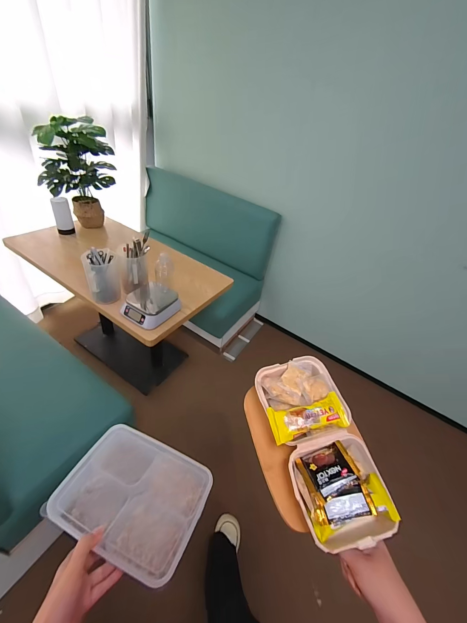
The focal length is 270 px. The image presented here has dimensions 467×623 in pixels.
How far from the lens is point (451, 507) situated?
5.303 feet

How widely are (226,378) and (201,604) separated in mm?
1060

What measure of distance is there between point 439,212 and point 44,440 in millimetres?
2044

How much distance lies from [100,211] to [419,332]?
2207mm

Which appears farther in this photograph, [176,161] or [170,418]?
[176,161]

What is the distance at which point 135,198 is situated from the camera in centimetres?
204.5

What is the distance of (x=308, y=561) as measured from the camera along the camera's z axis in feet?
3.778

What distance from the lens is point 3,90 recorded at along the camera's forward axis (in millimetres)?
1211

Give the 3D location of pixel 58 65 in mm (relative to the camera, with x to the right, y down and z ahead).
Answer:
(-843, -1186, 1294)

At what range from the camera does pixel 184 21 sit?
1519mm

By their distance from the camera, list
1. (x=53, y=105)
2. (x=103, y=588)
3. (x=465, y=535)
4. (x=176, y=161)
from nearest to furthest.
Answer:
1. (x=103, y=588)
2. (x=53, y=105)
3. (x=465, y=535)
4. (x=176, y=161)

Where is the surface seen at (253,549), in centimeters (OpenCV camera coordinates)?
(8.4, 99.1, 111.6)

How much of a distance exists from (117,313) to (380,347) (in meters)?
1.862

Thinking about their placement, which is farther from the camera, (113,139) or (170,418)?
(113,139)

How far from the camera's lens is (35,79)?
49.67 inches

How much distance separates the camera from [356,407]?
2.024 meters

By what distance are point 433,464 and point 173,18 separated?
10.117 ft

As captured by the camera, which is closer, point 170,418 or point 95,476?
point 95,476

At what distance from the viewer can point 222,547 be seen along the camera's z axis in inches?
42.53

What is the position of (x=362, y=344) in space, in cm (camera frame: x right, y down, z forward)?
(101.4, 26.3, 211.2)

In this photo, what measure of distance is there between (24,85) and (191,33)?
968mm

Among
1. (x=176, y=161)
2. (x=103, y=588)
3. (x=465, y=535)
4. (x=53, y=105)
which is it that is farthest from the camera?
(x=176, y=161)

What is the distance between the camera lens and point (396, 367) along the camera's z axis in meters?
2.021
